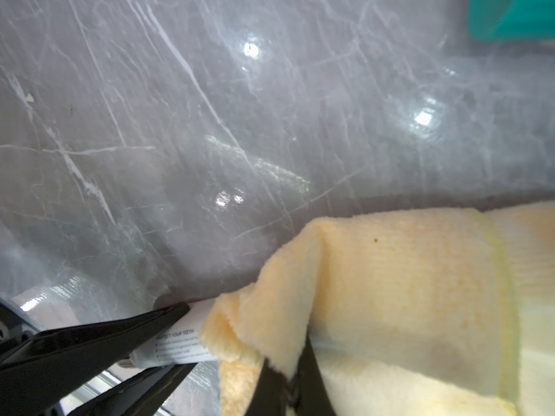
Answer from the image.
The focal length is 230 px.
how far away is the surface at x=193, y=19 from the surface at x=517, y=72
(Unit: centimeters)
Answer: 12.9 cm
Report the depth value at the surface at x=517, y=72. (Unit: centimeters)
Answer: 7.5 cm
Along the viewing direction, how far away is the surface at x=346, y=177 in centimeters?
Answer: 10.4 cm
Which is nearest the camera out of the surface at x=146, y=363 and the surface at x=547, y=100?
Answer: the surface at x=547, y=100
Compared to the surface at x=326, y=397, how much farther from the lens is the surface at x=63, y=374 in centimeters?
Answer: 4.3 cm
